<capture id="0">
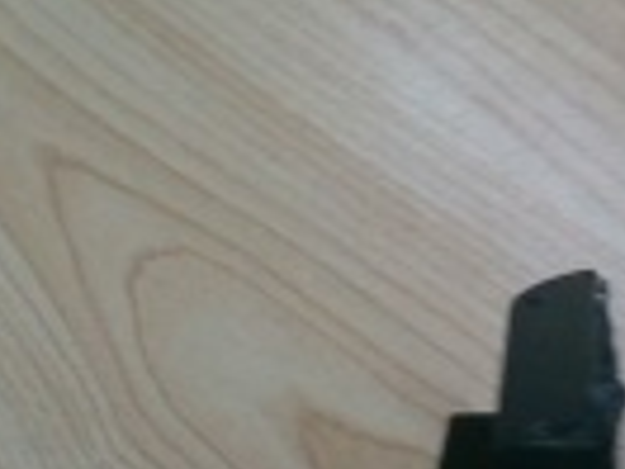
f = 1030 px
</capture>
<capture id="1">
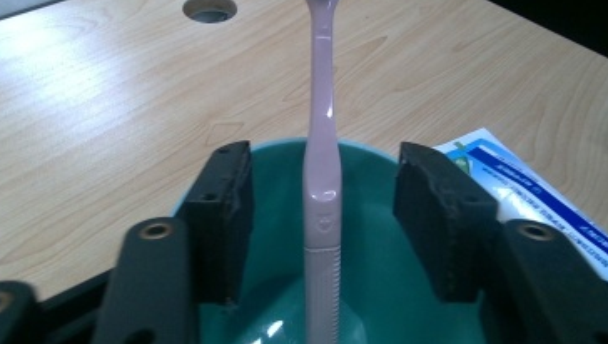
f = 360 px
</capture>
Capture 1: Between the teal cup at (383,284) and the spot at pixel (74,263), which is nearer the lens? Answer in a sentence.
The teal cup at (383,284) is nearer.

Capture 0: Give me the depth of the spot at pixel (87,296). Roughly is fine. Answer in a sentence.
Its depth is about 185 millimetres.

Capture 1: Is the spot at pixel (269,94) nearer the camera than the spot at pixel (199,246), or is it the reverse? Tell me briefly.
The spot at pixel (199,246).

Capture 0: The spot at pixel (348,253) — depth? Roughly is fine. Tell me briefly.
About 169 millimetres.

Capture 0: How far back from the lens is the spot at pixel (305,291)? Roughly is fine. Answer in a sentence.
The spot at pixel (305,291) sits about 169 millimetres away.

